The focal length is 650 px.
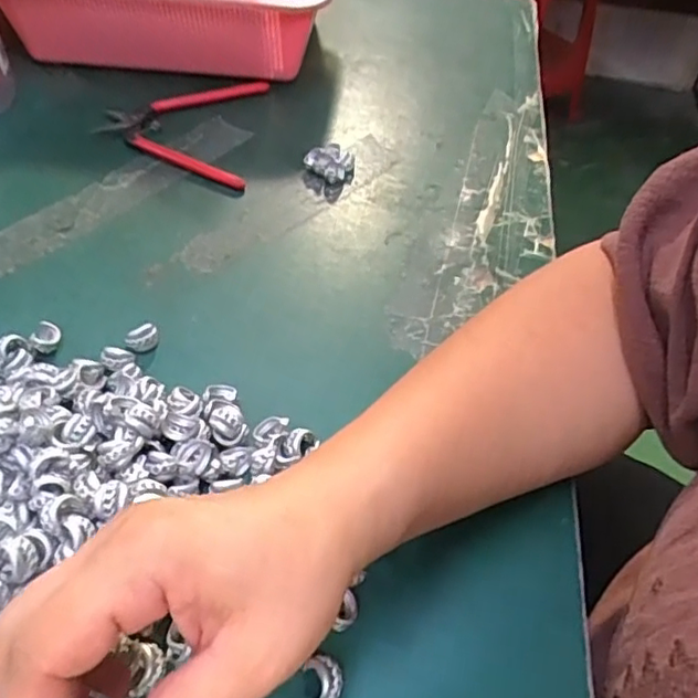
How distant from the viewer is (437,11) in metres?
0.732

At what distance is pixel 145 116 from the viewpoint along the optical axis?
0.516 metres

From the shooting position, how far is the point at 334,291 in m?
0.407

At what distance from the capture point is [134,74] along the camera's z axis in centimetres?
56.9

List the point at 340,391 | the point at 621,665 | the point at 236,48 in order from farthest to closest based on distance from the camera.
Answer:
the point at 236,48 > the point at 340,391 > the point at 621,665

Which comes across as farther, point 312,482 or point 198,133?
point 198,133

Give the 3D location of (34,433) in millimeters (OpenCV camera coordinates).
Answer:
(-137, 37, 284)

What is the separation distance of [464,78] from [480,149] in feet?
0.383

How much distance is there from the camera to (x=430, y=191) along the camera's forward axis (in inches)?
19.11

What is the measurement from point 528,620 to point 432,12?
659 millimetres

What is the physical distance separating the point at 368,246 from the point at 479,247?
0.247ft

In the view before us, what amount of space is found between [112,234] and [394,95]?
279 millimetres

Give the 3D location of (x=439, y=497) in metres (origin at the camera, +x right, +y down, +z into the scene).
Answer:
(0.034, 0.057, 0.249)

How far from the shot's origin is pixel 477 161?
51.4 centimetres

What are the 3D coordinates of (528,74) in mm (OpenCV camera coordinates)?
(172, -263, 624)

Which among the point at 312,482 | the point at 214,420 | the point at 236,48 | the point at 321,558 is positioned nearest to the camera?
the point at 321,558

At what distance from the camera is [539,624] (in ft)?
0.915

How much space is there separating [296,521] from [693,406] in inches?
6.58

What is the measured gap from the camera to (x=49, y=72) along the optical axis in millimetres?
565

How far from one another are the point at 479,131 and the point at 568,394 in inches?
13.08

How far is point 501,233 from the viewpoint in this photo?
455mm

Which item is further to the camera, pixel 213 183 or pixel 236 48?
pixel 236 48

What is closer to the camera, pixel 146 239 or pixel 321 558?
pixel 321 558
